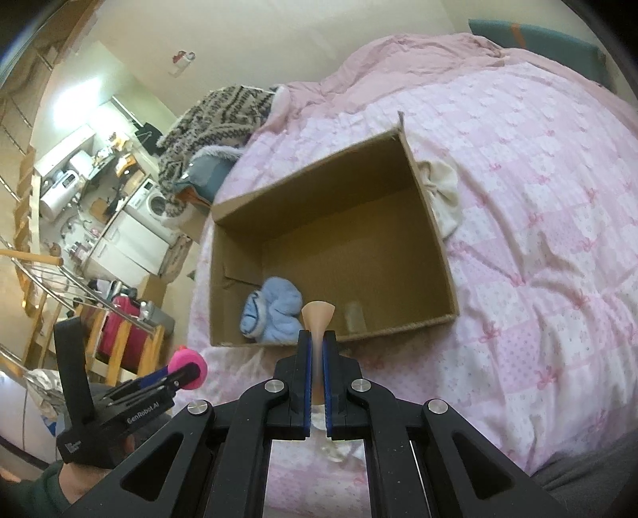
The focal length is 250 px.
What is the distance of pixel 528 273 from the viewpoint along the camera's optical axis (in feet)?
0.670

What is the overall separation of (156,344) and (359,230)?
4.928 feet

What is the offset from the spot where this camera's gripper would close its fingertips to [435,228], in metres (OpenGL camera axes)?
(0.090, 0.073, -0.043)

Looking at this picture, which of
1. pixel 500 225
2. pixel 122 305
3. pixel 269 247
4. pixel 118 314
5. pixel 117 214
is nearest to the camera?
pixel 500 225

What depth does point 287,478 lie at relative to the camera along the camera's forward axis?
7.89 inches

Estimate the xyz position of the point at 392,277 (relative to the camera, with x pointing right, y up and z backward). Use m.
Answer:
(0.089, -0.001, -0.279)

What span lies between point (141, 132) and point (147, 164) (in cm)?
48.9

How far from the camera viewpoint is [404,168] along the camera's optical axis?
250mm

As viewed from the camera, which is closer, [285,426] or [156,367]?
[285,426]

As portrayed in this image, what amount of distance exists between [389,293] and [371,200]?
12.7 centimetres

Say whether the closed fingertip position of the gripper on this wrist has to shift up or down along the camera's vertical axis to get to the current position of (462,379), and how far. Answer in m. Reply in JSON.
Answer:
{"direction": "down", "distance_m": 0.059}

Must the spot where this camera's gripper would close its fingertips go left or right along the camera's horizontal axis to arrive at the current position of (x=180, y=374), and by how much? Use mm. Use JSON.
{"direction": "left", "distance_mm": 137}

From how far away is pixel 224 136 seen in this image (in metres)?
0.680

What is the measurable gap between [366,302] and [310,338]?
0.191 meters

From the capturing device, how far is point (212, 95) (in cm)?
86.7

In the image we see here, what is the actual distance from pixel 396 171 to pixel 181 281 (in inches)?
81.16

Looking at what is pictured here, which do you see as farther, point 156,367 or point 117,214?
point 117,214

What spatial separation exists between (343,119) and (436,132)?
1.494 feet

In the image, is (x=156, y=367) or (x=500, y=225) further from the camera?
(x=156, y=367)

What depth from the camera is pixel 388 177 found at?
0.268m

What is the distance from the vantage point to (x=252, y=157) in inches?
27.19

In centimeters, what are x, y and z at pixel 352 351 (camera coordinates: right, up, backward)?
(4.0, -8.6, -27.0)

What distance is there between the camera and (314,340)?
0.113m

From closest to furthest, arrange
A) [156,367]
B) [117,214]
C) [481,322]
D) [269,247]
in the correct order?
[481,322] < [269,247] < [156,367] < [117,214]

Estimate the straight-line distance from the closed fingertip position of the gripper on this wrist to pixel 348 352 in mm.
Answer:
153

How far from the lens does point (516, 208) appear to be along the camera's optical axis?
23.6cm

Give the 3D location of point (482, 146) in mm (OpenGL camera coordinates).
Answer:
(293, 232, -317)
